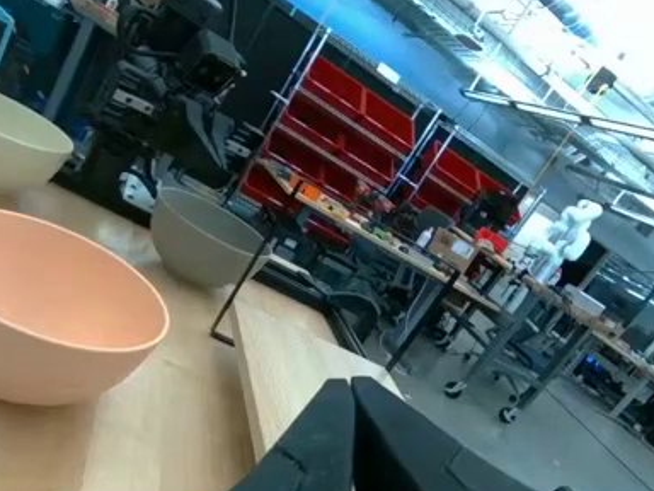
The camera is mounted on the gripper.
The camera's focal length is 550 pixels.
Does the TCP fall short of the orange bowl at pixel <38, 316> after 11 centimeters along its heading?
Yes
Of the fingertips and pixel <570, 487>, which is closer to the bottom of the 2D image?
Pixel <570, 487>
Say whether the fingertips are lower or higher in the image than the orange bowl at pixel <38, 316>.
Lower
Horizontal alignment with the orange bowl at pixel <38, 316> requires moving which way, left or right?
left
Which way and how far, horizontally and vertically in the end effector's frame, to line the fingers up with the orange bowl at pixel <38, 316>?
Left: 19.1 centimeters, then down: 8.9 centimeters
